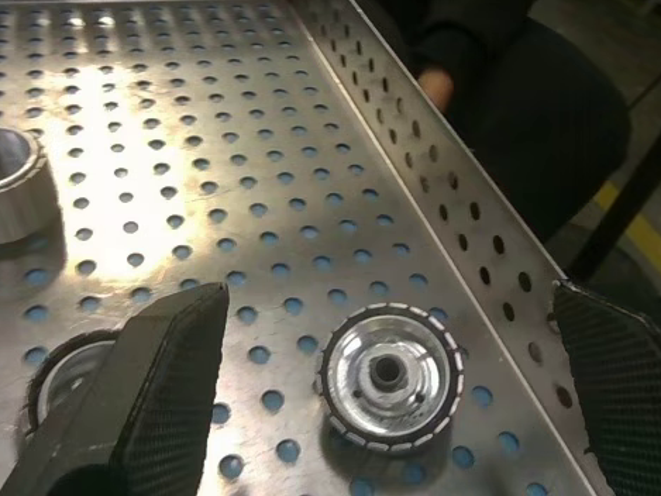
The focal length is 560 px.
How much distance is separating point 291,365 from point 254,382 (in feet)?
0.040

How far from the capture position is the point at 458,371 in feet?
0.525

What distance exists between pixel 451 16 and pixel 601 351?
60.6 centimetres

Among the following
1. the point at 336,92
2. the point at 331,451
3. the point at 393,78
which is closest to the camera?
the point at 331,451

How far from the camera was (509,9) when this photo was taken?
620 mm

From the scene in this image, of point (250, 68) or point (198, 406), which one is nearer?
point (198, 406)

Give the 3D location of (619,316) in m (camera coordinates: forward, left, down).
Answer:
(0.083, -0.044, 0.010)

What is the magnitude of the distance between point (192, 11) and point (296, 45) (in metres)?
0.067

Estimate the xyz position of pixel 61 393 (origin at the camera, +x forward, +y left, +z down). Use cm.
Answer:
(14.1, 7.0, 3.8)

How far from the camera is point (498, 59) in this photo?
624 mm

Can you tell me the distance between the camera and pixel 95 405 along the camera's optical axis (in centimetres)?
6.5

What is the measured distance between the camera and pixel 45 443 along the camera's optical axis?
62mm

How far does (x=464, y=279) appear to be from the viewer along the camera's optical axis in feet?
0.649

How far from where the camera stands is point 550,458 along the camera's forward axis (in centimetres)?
15.7

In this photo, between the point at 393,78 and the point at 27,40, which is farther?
the point at 27,40

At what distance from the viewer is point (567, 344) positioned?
101mm

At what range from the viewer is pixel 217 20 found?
307 millimetres

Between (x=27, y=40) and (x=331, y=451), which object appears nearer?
(x=331, y=451)

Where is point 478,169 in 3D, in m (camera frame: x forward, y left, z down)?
(0.185, -0.049, -0.026)

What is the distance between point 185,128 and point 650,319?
7.99 inches

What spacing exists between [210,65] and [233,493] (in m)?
0.208

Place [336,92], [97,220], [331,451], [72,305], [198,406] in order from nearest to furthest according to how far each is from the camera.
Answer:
[198,406] < [331,451] < [72,305] < [97,220] < [336,92]

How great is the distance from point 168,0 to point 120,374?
29.9 cm
